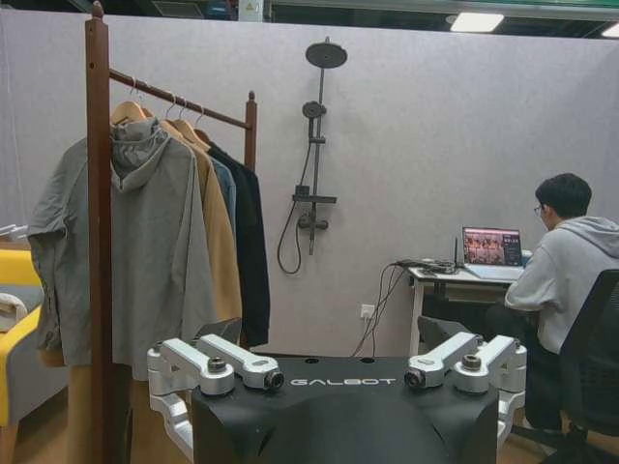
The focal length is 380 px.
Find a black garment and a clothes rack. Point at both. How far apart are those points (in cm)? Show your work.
Black garment: at (250, 229), depth ≈ 121.7 cm
Clothes rack: at (100, 72), depth ≈ 90.8 cm
Offset across the image ≈ 48.6 cm
Depth offset = 121.7 − 90.8 = 30.9 cm
Distance = √(offset across the image² + depth offset²) = √(48.6² + 30.9²) = 57.6 cm
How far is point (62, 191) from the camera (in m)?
1.031
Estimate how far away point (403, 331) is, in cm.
250.1
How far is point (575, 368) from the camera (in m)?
1.288
